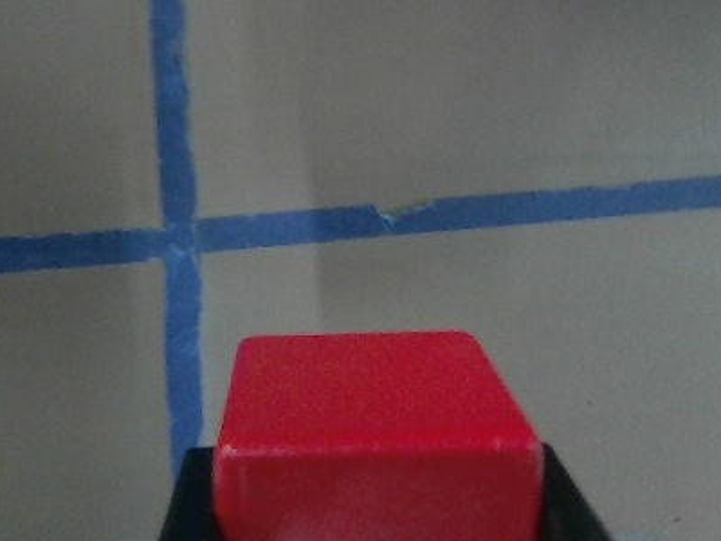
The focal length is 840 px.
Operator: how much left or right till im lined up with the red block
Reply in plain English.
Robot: 0.1 cm to the right to line up with the red block.
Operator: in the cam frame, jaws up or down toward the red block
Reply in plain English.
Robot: Up, as the camera sees it.
